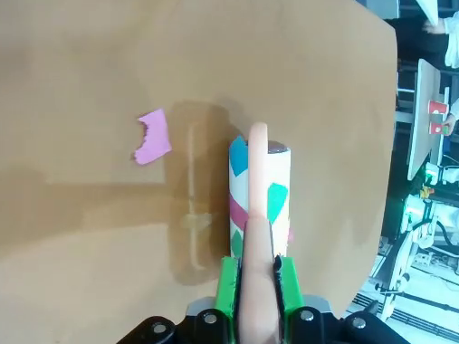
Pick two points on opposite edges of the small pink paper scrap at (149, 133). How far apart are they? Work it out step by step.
Actual span ≈ 2.7 cm
Opposite edges: (146, 114), (154, 160)
Span in pixels = √((154 − 146)² + (160 − 114)²) = 47 px
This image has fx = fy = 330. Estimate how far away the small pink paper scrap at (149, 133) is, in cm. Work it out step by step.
Distance from the camera = focal length × actual span / span in pixels = 330 × 2.7 / 47 = 19.0 cm
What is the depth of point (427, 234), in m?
1.763
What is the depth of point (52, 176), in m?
0.137
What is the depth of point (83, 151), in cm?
14.9
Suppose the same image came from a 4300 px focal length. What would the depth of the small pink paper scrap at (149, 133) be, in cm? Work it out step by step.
Distance from the camera = focal length × actual span / span in pixels = 4300 × 2.7 / 47 = 247.0 cm
